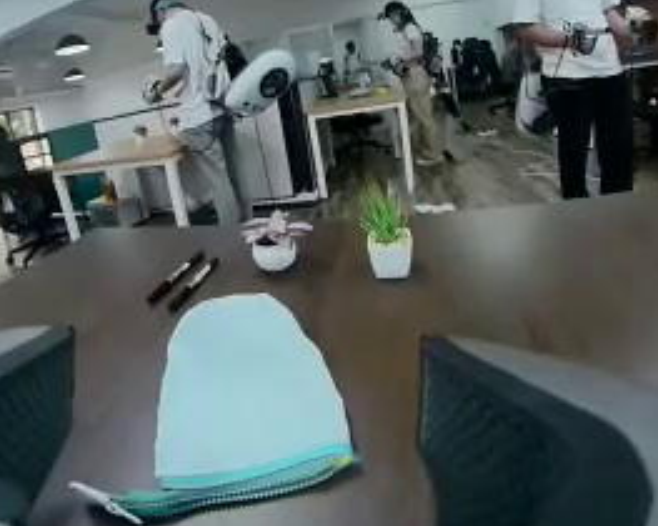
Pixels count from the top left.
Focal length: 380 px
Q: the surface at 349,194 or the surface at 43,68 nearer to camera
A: the surface at 349,194
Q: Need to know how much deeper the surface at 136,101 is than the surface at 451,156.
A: 0.56 m
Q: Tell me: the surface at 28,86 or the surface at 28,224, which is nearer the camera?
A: the surface at 28,224
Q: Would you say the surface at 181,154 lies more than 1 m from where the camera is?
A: yes
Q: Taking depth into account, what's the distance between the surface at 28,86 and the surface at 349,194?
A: 4.46 m
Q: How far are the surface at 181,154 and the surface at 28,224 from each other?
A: 1.32 m
